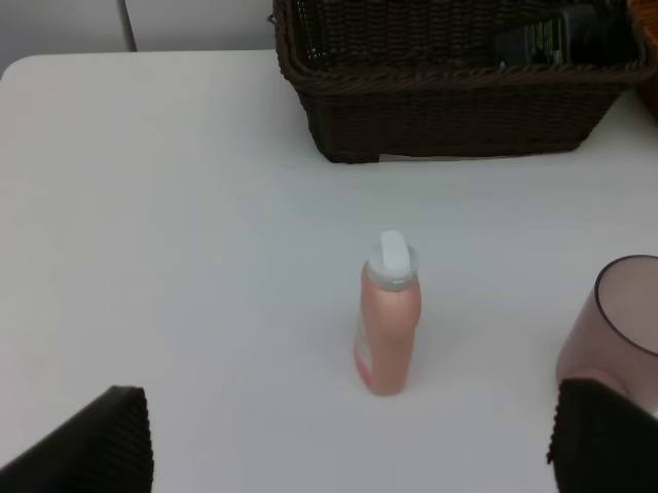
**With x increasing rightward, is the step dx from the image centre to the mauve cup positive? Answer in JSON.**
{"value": "yes"}

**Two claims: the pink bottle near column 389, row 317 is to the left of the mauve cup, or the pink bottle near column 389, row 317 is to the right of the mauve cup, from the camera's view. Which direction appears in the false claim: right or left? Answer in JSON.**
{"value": "right"}

